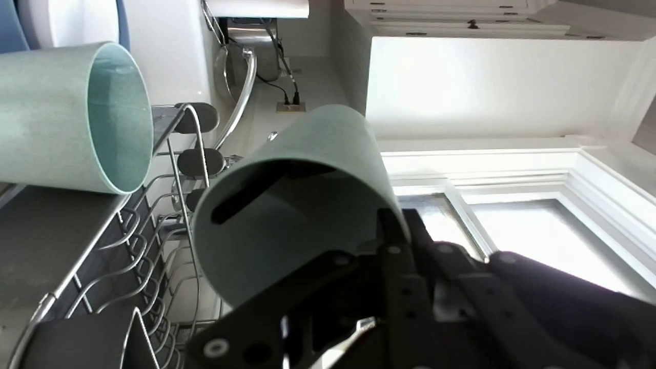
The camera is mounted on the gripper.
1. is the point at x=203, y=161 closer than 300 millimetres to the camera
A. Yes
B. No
B. No
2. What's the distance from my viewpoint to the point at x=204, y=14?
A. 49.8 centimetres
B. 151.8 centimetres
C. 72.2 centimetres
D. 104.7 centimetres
D. 104.7 centimetres
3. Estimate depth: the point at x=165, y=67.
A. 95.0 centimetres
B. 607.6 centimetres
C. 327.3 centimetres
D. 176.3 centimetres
A. 95.0 centimetres
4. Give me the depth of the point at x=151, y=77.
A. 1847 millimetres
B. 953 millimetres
B. 953 millimetres
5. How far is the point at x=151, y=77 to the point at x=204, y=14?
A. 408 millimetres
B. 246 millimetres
B. 246 millimetres
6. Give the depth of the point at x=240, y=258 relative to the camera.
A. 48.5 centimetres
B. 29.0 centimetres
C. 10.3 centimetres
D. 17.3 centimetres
D. 17.3 centimetres
